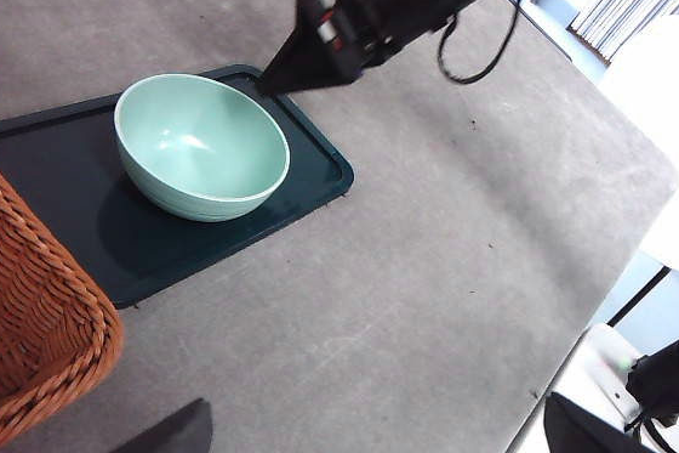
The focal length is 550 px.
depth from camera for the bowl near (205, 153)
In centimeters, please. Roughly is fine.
Roughly 46 cm.
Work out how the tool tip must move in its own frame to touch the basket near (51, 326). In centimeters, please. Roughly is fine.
18 cm to the left, then 6 cm down, then 17 cm forward.
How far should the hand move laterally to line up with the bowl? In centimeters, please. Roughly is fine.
15 cm to the left.
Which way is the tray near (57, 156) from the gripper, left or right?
Left.
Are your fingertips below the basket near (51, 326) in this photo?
Yes.
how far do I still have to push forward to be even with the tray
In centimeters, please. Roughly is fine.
Roughly 30 cm.
